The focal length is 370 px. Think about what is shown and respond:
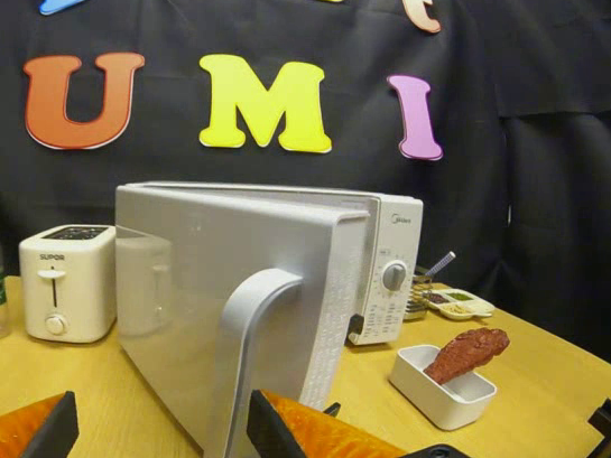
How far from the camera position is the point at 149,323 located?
301 mm

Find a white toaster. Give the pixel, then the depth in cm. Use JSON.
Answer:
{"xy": [67, 283], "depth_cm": 36.3}

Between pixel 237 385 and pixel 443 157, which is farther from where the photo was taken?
pixel 443 157

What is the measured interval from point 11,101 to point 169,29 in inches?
18.79

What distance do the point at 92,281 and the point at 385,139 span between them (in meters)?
0.876

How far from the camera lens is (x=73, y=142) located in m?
0.706

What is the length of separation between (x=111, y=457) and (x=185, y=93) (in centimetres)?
86.8

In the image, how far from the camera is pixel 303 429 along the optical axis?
11.3 cm

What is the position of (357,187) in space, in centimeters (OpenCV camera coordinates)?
(14.6, -12.6, 97.5)

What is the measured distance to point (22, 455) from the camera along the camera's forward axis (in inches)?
2.36

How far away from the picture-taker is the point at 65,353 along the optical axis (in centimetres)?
35.2

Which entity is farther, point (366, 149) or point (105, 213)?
point (366, 149)

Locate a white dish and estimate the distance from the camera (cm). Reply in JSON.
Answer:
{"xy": [447, 394], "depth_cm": 32.1}

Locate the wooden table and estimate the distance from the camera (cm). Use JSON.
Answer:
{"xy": [90, 416], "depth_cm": 25.1}

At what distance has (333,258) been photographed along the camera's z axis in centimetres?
15.9

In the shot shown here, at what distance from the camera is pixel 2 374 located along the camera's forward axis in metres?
0.264

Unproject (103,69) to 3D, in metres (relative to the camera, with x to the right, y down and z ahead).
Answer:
(-0.467, -0.475, 0.717)

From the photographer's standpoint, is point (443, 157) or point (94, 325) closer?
point (94, 325)

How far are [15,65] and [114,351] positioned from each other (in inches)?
34.44

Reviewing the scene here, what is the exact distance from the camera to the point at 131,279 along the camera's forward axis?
0.330m

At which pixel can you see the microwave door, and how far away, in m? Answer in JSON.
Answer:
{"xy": [235, 315], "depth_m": 0.156}
